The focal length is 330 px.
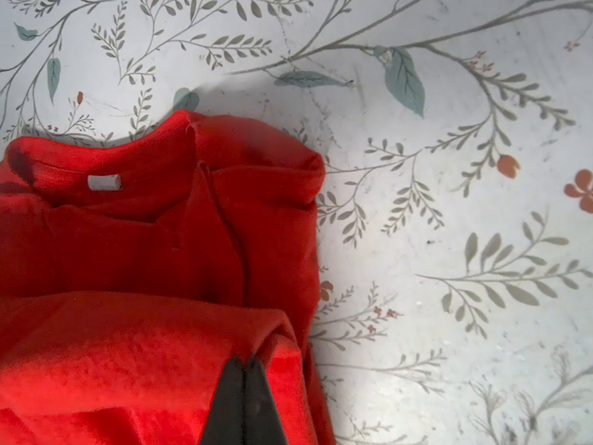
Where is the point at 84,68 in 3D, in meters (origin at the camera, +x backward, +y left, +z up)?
(-0.211, 0.154, 0.105)

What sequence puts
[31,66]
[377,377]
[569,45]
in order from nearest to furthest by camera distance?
[569,45]
[377,377]
[31,66]

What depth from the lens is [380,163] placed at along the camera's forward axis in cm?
18.1

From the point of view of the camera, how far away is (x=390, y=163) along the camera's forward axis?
0.180m

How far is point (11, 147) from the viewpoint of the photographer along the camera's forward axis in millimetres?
220

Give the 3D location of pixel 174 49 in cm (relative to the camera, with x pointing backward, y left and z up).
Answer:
(-19.6, 8.0, 10.5)

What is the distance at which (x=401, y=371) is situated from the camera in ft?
0.634

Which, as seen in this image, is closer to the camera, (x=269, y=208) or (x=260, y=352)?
(x=260, y=352)

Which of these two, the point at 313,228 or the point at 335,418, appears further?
the point at 335,418

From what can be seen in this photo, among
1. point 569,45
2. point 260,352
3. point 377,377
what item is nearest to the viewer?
point 260,352

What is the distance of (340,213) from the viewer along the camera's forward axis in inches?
7.42

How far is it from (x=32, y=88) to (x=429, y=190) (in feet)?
0.948

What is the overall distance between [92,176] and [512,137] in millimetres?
245

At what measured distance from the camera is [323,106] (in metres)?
0.182

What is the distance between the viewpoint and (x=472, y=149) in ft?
0.562

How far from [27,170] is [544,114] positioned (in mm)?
318

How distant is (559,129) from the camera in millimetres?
163

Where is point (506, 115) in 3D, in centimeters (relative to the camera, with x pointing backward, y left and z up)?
(-16.7, -9.5, 4.8)

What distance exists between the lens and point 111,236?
207 mm

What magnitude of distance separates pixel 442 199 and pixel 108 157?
0.205 m

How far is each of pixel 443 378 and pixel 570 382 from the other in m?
0.050

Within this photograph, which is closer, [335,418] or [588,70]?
[588,70]

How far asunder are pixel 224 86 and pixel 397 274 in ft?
0.461
